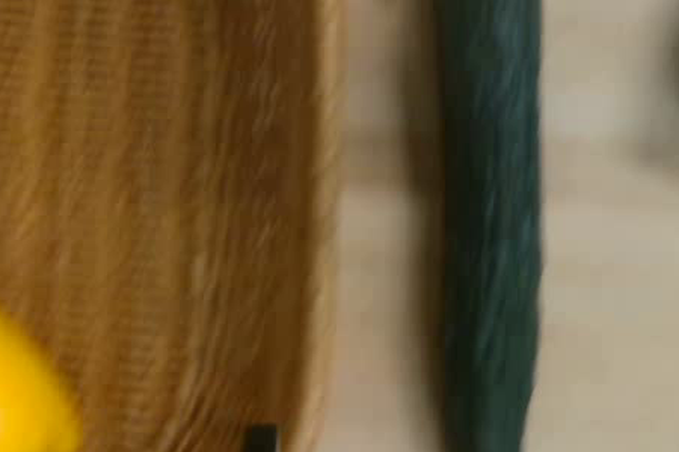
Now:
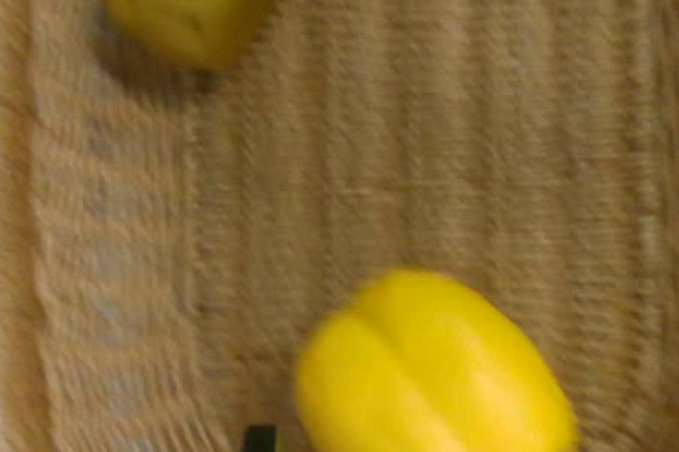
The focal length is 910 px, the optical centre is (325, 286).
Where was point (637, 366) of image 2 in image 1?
[177, 390]
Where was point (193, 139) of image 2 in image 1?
out of view
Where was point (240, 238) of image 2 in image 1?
out of view
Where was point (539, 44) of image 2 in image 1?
[115, 82]
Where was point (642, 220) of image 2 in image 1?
[192, 260]
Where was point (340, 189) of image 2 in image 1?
out of view
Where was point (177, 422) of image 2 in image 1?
out of view
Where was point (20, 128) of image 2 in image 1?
out of view
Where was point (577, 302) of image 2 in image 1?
[126, 328]
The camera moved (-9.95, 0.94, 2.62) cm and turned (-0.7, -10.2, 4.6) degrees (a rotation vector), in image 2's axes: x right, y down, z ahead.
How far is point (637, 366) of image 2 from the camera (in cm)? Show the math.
Match in image 1: (177, 390)
Lens distortion: small
Corrected for the turn = (177, 390) rotated by (0.7, 10.2, -4.6) degrees = (348, 382)
Shift in x = 348 − 637 = -289 px
Pixels from centre = 348 − 325 = 23 px
Depth = (focal length × move right − pixels from centre × move ahead) / shift = (910 × (-9.95) − 23 × 2.62) / (-289) = (-9054.5 − 60.26) / (-289) = -9114.76 / (-289) = 31.5 cm
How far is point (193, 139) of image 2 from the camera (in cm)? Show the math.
Match in image 1: out of view, so can't triangulate
Depth by eye ≈ 35.2 cm
